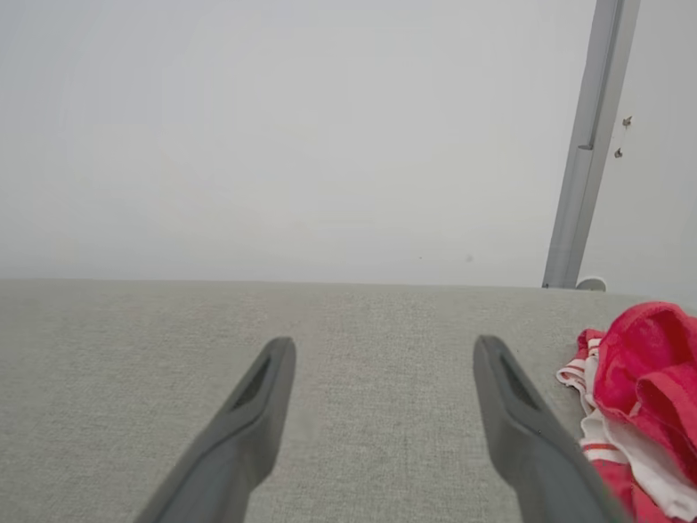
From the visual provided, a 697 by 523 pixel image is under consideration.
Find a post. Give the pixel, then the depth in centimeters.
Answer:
(589,132), 54.0 centimeters

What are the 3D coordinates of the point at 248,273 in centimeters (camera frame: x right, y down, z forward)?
(-13.6, 1.7, 61.2)

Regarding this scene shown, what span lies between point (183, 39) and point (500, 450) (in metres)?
0.54

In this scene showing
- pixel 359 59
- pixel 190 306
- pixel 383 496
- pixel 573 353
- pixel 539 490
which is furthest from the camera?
pixel 359 59

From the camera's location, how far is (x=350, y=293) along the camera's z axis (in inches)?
15.82

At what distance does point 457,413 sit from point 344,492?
0.09m

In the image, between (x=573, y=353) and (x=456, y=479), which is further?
(x=573, y=353)

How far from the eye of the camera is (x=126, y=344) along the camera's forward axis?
1.123ft

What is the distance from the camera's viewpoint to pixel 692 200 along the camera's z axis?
1.838 feet

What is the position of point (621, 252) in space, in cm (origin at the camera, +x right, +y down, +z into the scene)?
(39.0, -1.3, 60.1)

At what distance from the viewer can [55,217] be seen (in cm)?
60.2

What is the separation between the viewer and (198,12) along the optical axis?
1.558ft

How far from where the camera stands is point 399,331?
0.34m

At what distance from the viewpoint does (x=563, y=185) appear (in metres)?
0.52

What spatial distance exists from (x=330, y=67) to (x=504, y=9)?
7.51 inches

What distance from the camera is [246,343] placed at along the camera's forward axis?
0.34 meters

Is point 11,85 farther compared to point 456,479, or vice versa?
point 11,85

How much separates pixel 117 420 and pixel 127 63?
409mm
